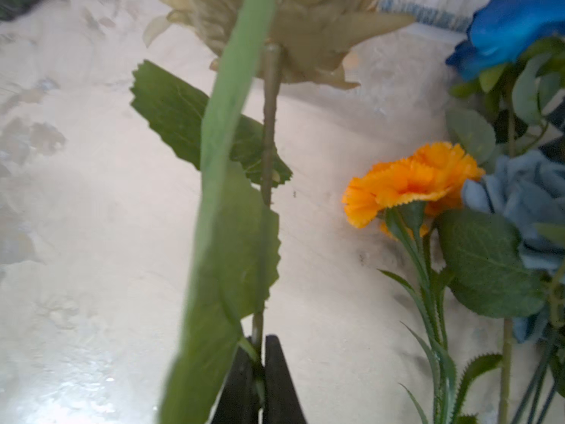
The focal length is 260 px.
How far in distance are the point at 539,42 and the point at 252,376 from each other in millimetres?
230

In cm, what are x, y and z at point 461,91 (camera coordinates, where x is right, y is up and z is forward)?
(13.3, 8.4, 20.6)

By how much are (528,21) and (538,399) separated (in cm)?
20.9

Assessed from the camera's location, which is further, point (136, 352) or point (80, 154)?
point (80, 154)

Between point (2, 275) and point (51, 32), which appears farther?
point (51, 32)

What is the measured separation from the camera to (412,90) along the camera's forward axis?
0.719 feet

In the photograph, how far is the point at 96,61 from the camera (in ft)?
0.704

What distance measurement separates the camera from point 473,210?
141mm

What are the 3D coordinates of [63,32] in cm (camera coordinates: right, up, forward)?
(-20.8, 15.9, 22.0)

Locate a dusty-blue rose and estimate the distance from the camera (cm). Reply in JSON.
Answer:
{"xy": [542, 198], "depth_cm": 12.5}

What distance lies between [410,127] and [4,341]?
335 mm

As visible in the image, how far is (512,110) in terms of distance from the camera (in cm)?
18.2

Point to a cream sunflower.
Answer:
(294, 33)

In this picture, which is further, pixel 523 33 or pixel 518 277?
pixel 523 33

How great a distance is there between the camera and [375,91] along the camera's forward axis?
0.715 ft

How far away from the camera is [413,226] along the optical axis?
0.515 ft

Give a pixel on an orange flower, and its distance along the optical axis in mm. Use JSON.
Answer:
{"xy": [409, 183], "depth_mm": 152}

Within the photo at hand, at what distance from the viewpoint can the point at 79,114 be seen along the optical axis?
20.3 cm

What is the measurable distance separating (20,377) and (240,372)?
197 mm

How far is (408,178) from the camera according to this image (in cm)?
15.2
